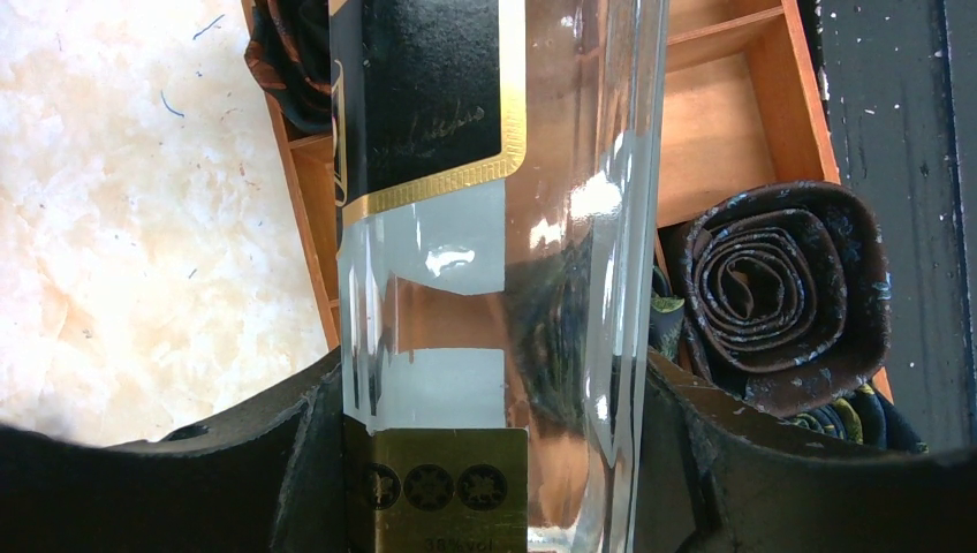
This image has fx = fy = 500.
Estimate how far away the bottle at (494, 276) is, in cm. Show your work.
Real span ≈ 5.8 cm
Edge pixels: (339, 276), (650, 276)
Span in pixels = 650 − 339 = 311 px
Depth = focal length × real span ÷ span in pixels = 500 × 5.8 ÷ 311 = 9.3 cm
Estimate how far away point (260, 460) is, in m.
0.071
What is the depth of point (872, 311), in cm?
21.1
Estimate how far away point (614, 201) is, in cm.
8.9
